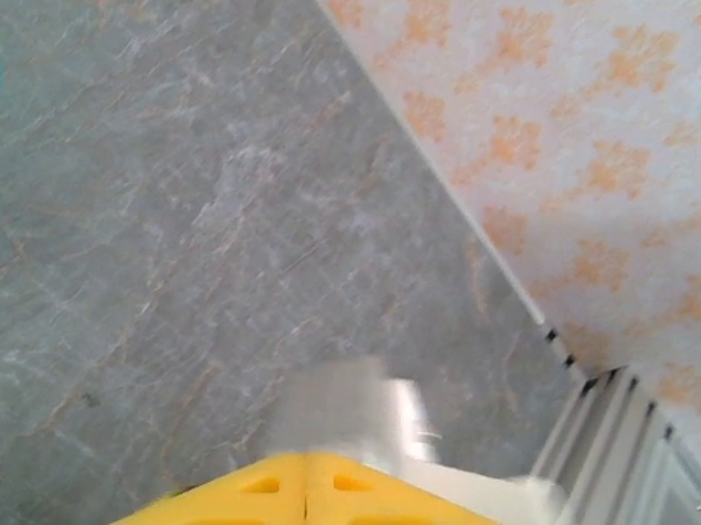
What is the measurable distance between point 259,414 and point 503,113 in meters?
0.380

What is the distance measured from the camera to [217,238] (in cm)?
36.0

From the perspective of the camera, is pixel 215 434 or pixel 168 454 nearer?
pixel 168 454

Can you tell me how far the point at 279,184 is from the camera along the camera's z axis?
0.412 metres

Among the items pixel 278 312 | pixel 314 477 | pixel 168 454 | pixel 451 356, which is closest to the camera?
pixel 314 477

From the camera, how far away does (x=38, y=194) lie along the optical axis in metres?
0.298

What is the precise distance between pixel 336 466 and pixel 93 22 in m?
0.370

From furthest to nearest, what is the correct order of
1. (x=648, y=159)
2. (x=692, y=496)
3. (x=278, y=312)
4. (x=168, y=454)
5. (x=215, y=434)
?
(x=692, y=496)
(x=648, y=159)
(x=278, y=312)
(x=215, y=434)
(x=168, y=454)

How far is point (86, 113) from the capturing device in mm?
335

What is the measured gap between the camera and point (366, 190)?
46.7cm

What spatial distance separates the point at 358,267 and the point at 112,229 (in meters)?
0.176

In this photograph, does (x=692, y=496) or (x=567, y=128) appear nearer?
(x=567, y=128)

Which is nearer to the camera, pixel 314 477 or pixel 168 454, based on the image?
pixel 314 477

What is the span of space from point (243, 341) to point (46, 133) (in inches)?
6.26

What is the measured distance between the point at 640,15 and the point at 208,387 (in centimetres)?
42.9

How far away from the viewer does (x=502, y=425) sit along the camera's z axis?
1.500 ft

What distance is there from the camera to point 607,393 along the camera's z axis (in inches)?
22.83

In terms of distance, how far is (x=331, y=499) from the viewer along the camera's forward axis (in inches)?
2.96

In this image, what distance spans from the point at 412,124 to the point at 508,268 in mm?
179

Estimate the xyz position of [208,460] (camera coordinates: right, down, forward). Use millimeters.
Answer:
(-73, 101, 301)

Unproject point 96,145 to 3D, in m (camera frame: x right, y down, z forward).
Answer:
(-0.145, -0.067, 0.331)

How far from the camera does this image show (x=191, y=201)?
358 millimetres

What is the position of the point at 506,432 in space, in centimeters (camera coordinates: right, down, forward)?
(11.5, 12.7, 45.7)
